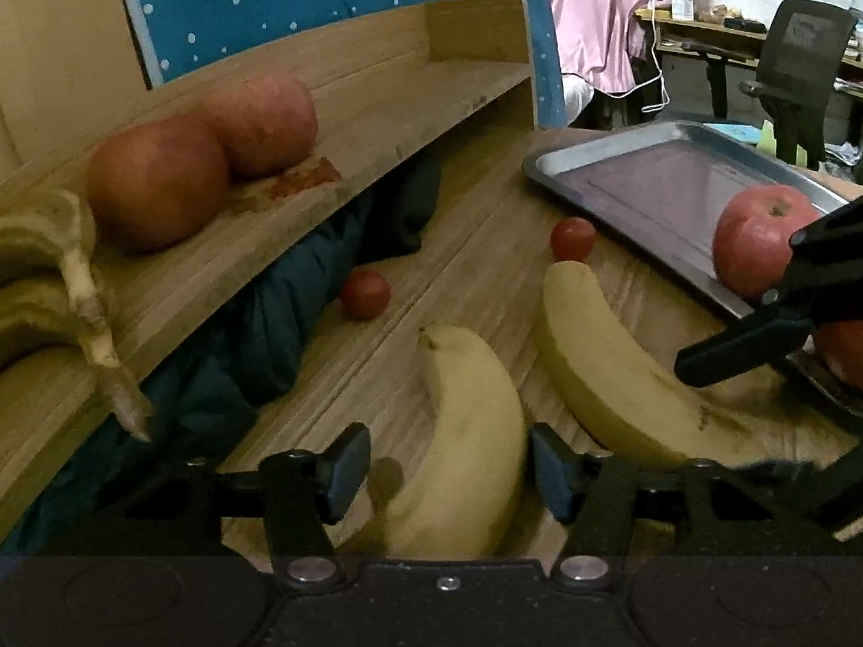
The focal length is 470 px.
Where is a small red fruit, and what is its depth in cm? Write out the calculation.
Pixel: (572, 238)
Edges: (550, 238), (594, 239)
Apparent size = sqrt((594 - 550)**2 + (239 - 238)**2) = 44 px
Physical size ~ 2.4 cm
Distance = focal length * physical size / apparent size = 470 * 2.4 / 44 = 25.6 cm
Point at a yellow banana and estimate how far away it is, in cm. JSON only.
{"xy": [624, 398], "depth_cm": 14.5}
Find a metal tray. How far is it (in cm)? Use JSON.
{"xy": [659, 182], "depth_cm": 30.6}
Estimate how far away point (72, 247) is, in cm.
12.1
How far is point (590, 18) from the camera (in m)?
1.704
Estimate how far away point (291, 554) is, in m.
0.063
